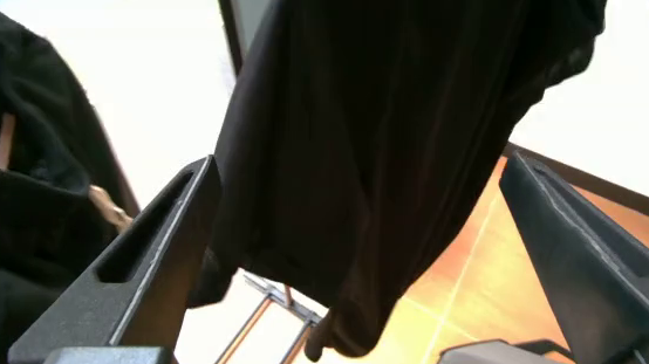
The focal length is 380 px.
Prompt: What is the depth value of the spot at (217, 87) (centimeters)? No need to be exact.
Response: Around 131 centimetres.

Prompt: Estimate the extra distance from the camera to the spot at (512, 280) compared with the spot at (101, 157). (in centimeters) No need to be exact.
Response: Depth difference is 80 centimetres.

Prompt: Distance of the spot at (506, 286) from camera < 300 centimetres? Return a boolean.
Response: True

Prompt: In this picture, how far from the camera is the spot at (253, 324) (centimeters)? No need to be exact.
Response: The depth is 120 centimetres.

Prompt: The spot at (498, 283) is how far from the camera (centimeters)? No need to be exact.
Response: Estimated at 127 centimetres.

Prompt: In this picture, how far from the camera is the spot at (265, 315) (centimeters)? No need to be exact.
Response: Maybe 122 centimetres.

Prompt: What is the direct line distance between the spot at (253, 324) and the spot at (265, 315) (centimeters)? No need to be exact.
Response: About 5 centimetres, straight-line.

